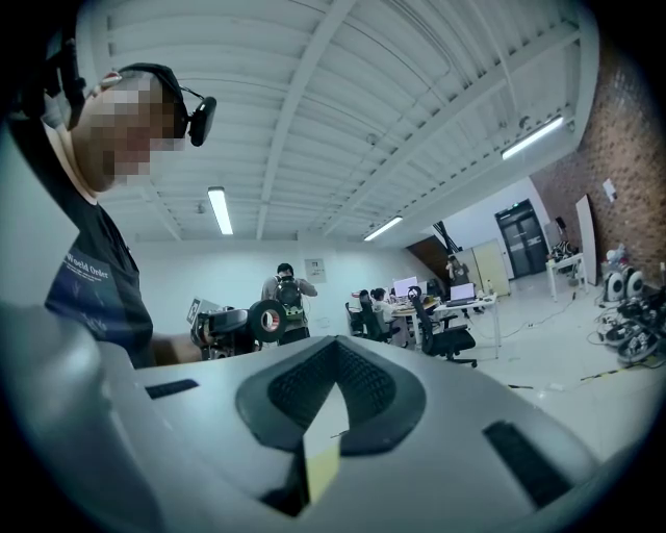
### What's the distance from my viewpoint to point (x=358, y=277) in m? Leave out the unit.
4.14

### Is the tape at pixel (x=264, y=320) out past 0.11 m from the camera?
yes

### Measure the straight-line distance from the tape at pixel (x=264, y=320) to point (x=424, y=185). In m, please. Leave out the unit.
3.42

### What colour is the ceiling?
White

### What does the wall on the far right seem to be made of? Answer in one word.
Brick

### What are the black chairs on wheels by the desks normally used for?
Sitting at a desk

